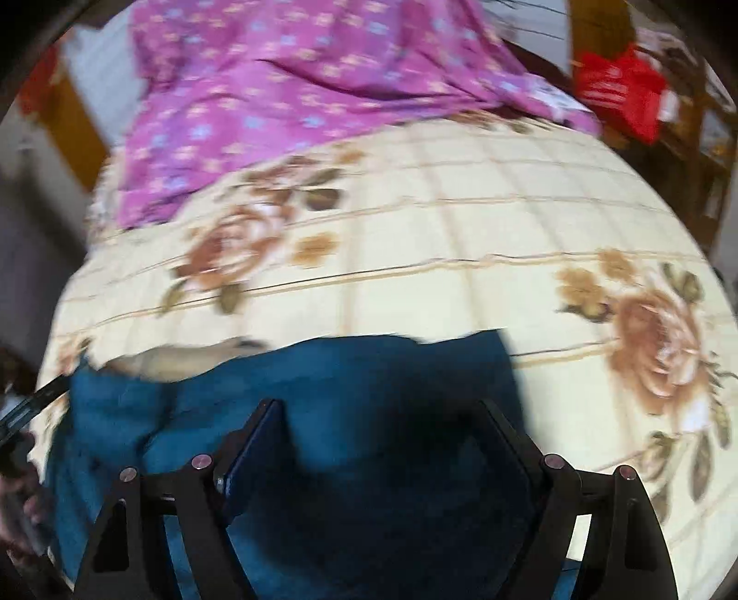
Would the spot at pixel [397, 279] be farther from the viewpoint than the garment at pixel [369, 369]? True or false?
True
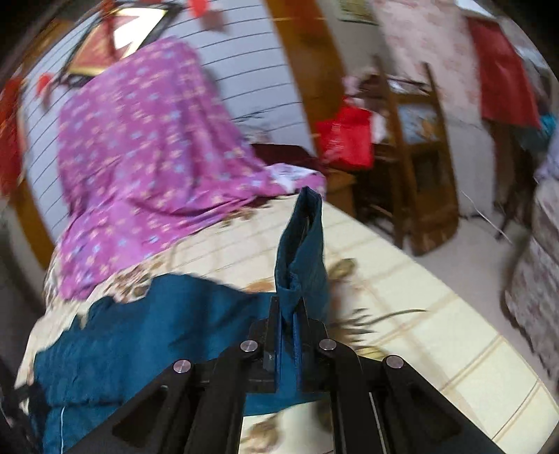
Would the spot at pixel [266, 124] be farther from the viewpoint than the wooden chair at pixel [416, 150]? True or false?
True
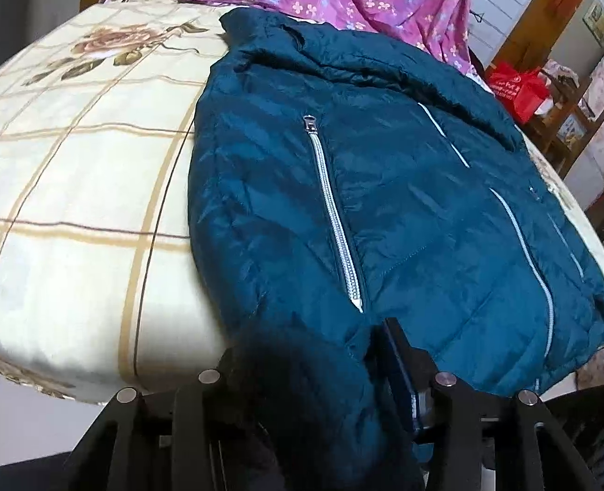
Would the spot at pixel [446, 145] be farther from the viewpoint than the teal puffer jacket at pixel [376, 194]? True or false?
True
